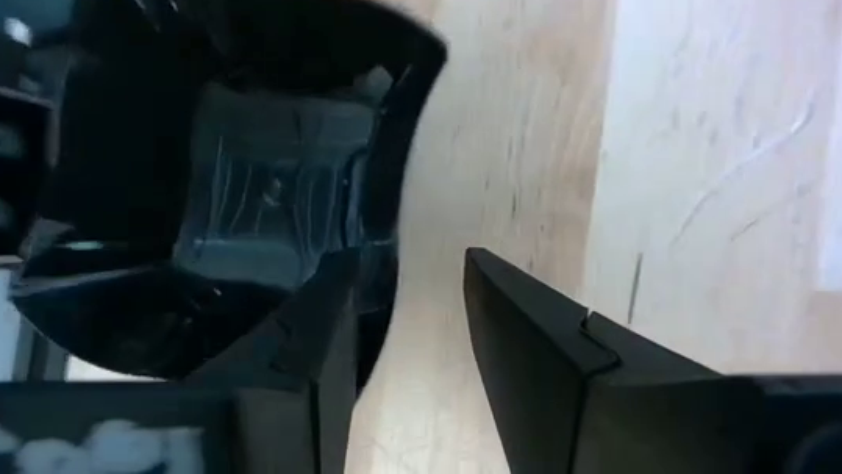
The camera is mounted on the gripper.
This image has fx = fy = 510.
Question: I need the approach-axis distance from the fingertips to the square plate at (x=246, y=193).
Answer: 1.4 inches forward.

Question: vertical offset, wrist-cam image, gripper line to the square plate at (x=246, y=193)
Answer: Jog 0.2 inches up.

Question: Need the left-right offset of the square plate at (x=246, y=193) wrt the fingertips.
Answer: About 1.8 inches to the left, I think.

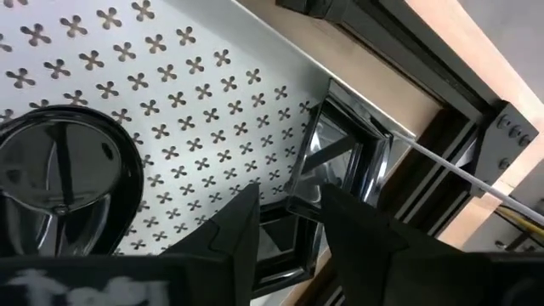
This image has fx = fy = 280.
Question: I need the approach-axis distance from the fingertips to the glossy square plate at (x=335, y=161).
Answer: 1.8 inches forward.

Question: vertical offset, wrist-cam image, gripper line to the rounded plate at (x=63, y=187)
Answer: Jog 0.3 inches up.

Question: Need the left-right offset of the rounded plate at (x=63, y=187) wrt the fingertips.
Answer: About 3.5 inches to the left, I think.

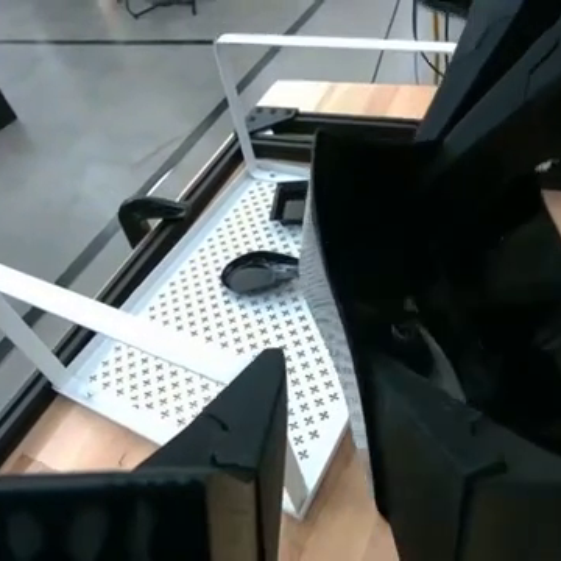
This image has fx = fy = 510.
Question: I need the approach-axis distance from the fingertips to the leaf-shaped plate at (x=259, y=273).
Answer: 13.0 inches forward.

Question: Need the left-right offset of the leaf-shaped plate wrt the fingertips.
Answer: About 1.3 inches to the left, I think.

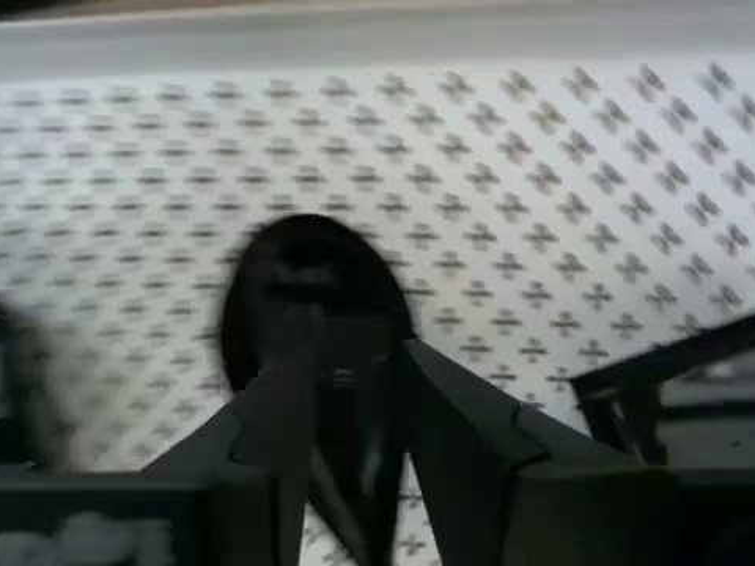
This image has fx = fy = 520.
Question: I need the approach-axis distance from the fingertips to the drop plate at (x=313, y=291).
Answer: 1.2 inches forward.

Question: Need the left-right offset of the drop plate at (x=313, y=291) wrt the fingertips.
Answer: About 0.5 inches to the left, I think.

